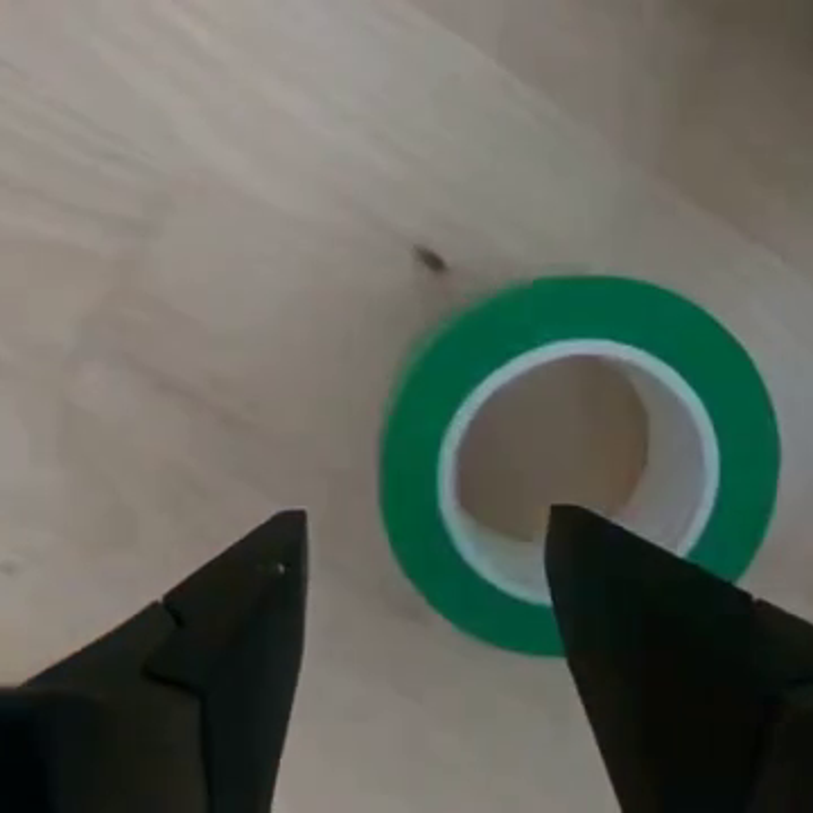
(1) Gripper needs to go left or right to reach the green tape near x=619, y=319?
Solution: Right.
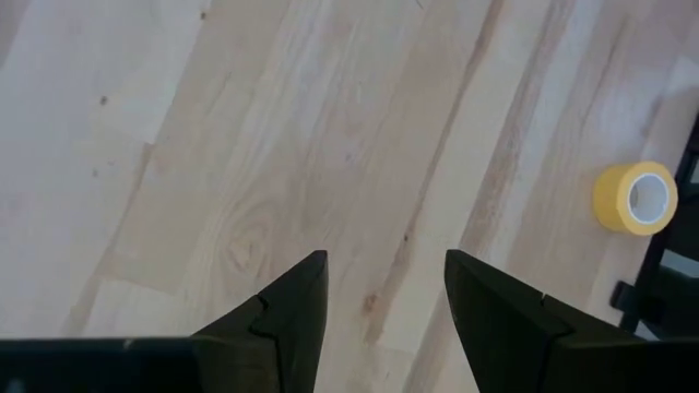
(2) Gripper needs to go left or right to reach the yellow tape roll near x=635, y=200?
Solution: Right.
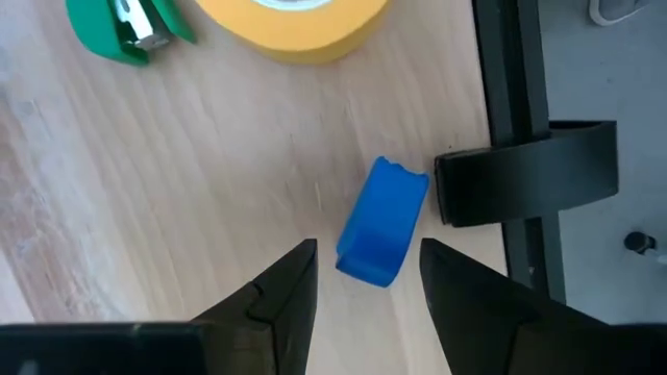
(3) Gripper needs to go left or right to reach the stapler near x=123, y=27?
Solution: Left.
